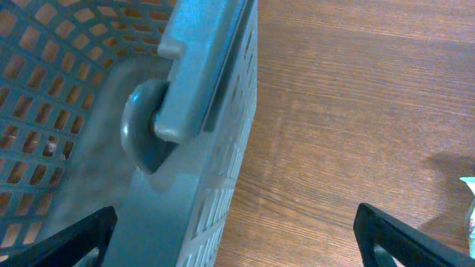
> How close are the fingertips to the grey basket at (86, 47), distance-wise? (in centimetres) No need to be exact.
34
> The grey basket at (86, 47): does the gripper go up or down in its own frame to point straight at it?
up
